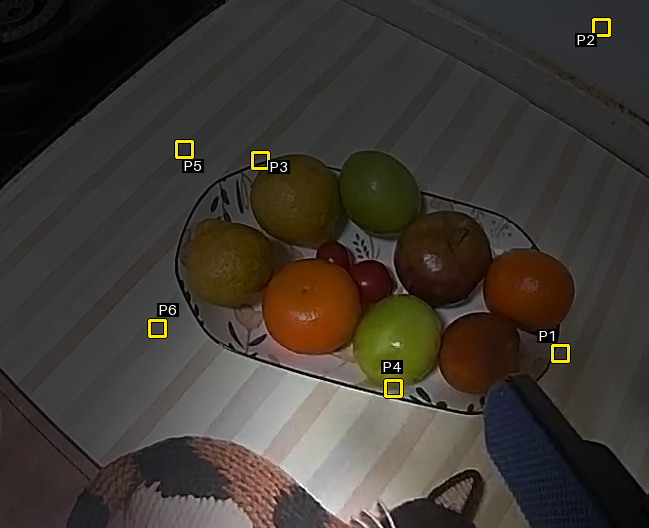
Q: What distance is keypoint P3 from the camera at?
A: Roughly 0.483 m from the viewpoint.
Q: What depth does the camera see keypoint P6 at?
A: About 0.411 m.
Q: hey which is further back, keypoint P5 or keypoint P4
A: Probably keypoint P5.
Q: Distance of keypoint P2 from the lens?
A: 0.444 m, roughly.
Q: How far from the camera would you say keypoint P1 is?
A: Around 0.431 m.
